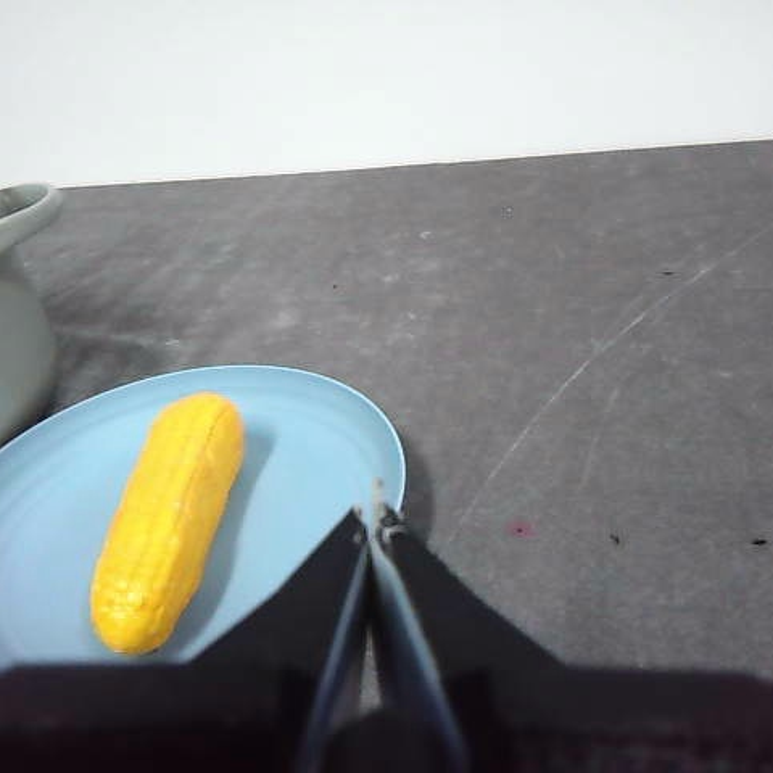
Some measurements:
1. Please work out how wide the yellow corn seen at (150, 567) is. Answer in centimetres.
3.7 cm
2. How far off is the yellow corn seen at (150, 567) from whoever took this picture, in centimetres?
25.9 cm
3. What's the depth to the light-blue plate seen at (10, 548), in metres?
0.316 m
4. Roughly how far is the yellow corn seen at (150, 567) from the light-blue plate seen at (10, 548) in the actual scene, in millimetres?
96 mm
